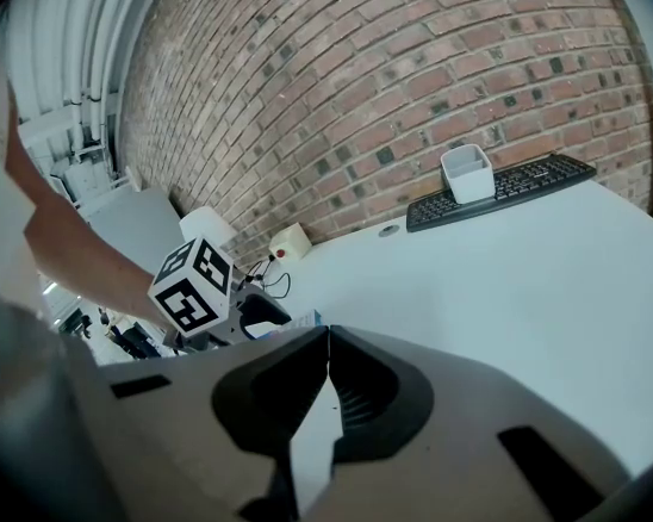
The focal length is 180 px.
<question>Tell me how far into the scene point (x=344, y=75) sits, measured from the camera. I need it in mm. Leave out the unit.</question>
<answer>318</answer>
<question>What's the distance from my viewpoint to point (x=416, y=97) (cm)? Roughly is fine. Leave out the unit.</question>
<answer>30</answer>
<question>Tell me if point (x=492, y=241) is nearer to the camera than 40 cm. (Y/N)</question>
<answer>Y</answer>
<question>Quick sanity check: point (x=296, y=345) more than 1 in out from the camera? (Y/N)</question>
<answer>Y</answer>
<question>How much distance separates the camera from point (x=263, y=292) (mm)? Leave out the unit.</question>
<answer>292</answer>
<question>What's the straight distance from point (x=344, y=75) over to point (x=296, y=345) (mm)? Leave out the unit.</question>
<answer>560</answer>
